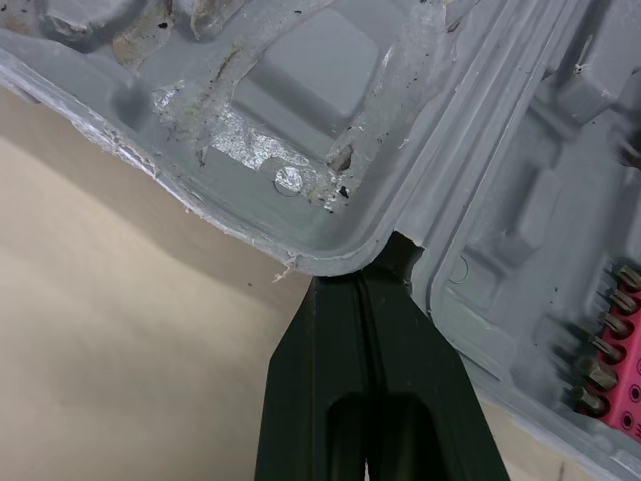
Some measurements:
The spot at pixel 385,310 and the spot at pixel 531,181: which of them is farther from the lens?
Farther: the spot at pixel 531,181
